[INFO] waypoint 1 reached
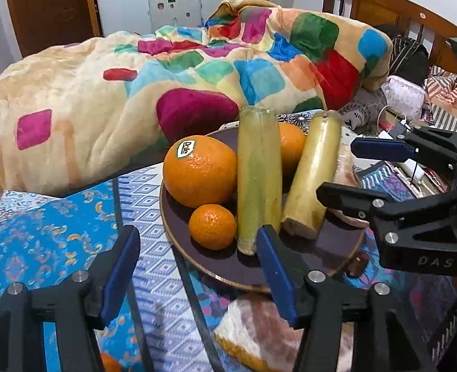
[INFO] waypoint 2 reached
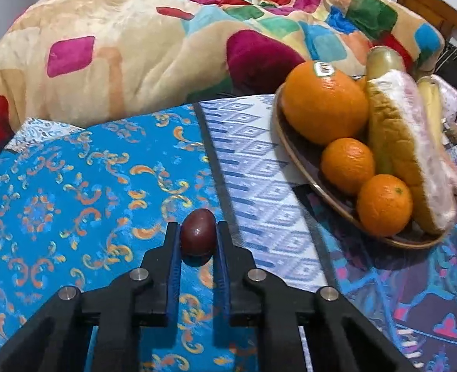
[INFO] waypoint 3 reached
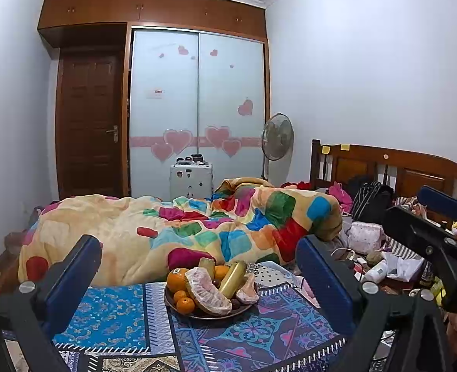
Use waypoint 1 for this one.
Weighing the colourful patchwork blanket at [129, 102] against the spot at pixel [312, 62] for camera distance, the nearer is the colourful patchwork blanket at [129, 102].
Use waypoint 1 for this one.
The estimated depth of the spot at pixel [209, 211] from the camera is 0.170 meters.
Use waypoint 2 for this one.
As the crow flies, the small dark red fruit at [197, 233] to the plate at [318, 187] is 0.072 meters.
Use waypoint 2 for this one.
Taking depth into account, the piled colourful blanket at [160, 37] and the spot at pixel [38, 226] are 0.348 meters apart.
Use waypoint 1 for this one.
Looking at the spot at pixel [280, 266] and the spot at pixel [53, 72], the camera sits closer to the spot at pixel [280, 266].
